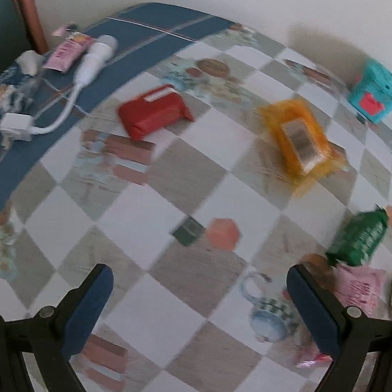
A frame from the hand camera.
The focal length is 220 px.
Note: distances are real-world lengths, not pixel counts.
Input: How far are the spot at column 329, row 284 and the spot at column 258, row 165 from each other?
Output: 14.5 centimetres
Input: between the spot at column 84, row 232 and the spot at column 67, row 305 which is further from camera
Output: the spot at column 84, row 232
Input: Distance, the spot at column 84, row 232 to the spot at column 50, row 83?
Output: 26.7 centimetres
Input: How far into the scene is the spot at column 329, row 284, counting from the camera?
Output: 17.5 centimetres
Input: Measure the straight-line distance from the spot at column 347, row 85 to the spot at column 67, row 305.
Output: 48.9 centimetres
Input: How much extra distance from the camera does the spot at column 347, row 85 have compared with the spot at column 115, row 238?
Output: 12.0 centimetres
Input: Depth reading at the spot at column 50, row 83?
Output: 26.0 centimetres
